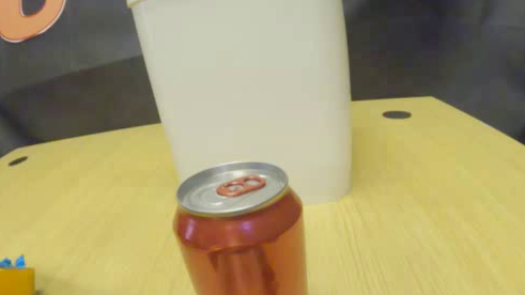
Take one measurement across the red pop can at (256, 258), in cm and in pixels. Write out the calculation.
Physical size ≈ 5.8 cm
Opposite edges: (186, 264), (305, 255)
Size in pixels = √((305 - 186)² + (264 - 255)²) = 119 px
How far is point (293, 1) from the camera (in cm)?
23.8
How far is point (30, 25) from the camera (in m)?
0.698
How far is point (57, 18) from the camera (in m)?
0.686
